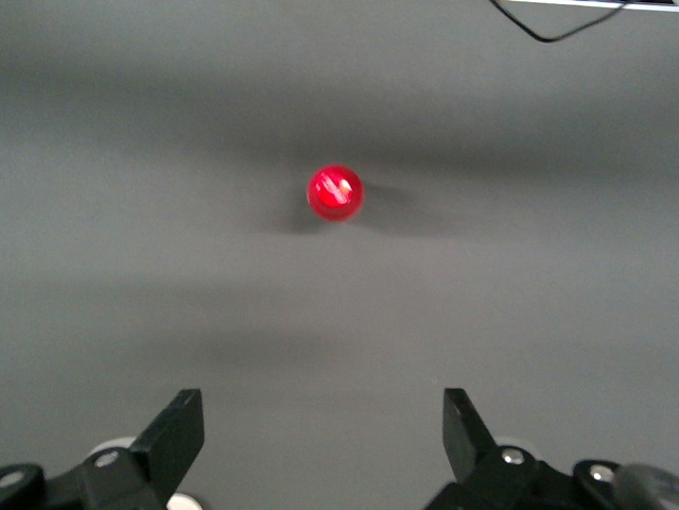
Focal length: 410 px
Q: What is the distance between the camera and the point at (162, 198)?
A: Approximately 18.8 inches.
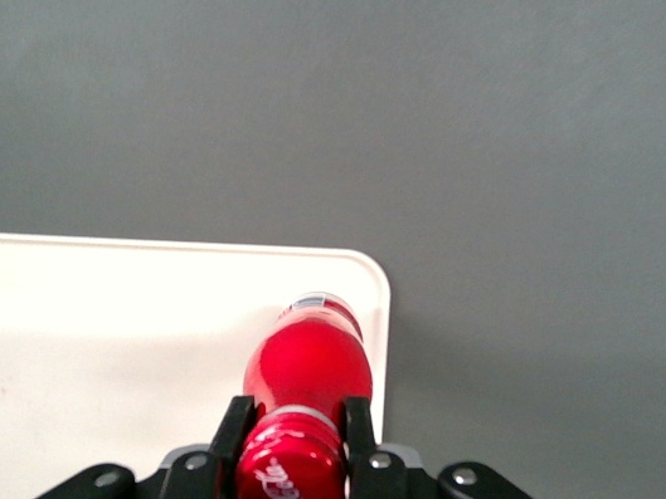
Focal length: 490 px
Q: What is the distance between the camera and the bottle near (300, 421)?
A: Approximately 4.9 inches.
